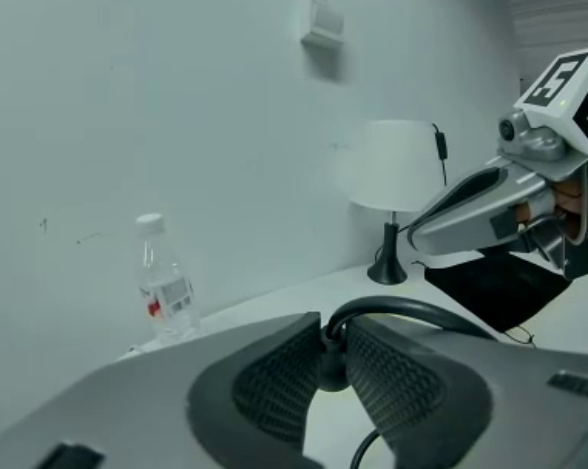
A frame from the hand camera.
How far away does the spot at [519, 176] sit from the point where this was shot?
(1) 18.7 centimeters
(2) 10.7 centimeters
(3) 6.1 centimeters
(2)
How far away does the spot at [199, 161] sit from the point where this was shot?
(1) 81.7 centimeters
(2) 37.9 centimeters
(2)
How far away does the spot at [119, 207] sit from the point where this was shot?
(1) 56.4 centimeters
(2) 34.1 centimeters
(2)
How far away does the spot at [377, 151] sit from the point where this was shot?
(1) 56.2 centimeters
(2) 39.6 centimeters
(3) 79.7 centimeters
(2)
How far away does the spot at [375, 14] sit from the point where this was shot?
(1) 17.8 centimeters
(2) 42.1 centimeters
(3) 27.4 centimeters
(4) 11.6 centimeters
(2)
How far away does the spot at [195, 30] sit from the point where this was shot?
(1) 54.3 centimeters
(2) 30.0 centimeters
(2)
